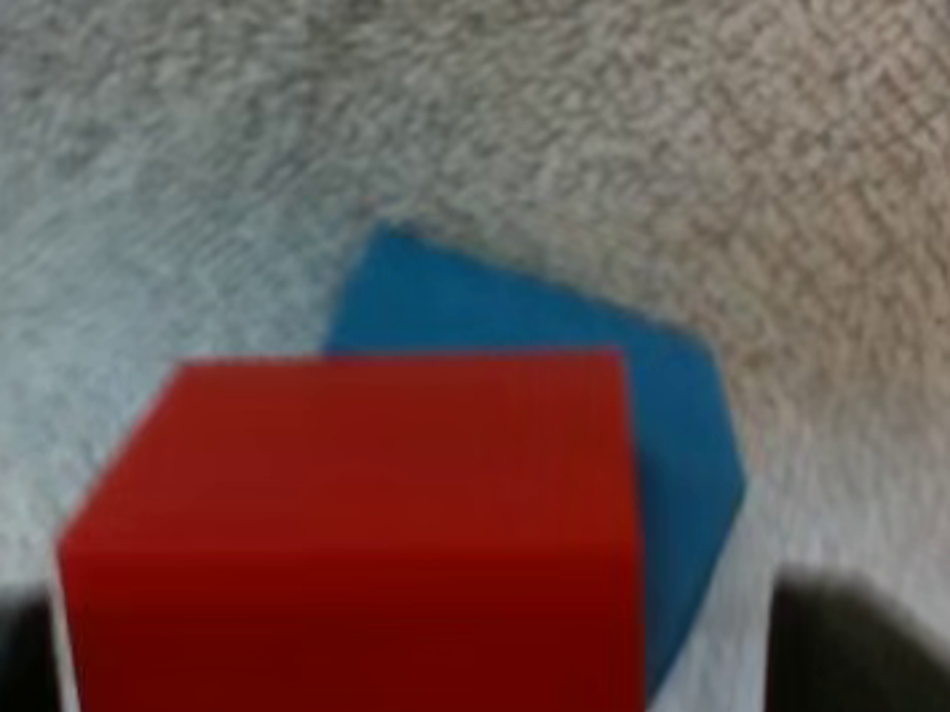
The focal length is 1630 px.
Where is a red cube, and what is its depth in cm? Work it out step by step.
Location: (357, 675)
Endpoints: (74, 663), (641, 658)
Size in pixels = √((641 - 74)² + (663 - 658)²) = 567 px
Real size ≈ 3.6 cm
Distance from the camera = focal length × real size / size in pixels = 1630 × 3.6 / 567 = 10.3 cm
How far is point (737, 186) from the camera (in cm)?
17.8
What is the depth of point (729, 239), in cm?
18.0
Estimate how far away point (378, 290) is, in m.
0.18
